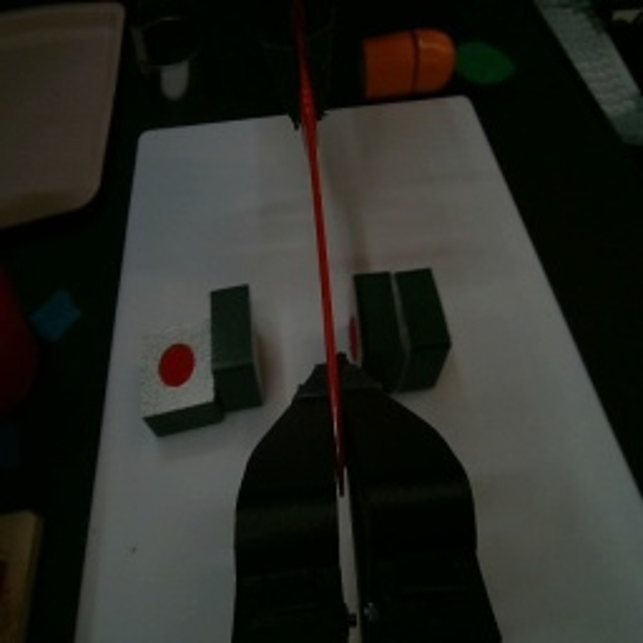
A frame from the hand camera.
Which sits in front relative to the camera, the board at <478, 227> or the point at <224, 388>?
the point at <224, 388>
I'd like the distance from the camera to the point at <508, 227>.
289 millimetres
